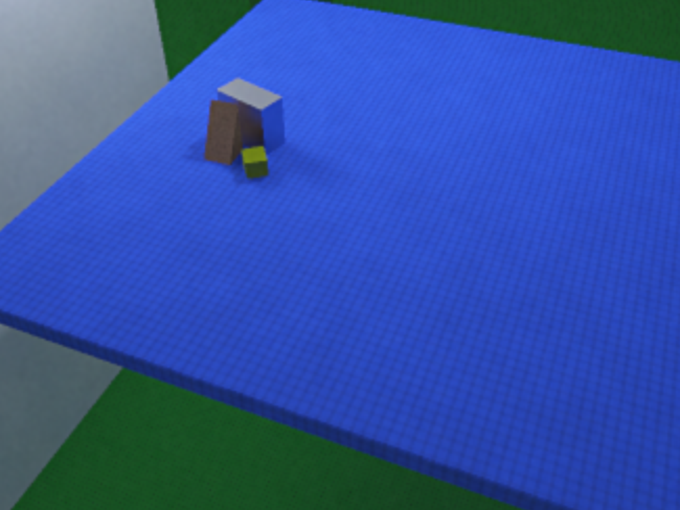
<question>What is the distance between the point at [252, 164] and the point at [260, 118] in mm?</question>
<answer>72 mm</answer>
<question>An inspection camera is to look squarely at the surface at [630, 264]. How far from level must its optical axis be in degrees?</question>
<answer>90 deg</answer>
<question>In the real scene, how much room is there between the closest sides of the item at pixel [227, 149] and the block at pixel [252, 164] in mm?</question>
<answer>18 mm</answer>
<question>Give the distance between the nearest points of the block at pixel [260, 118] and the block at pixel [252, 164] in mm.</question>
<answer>14 mm</answer>
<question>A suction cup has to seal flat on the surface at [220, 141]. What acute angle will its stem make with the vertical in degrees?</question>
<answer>62 deg</answer>
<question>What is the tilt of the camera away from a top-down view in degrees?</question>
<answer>47 deg</answer>
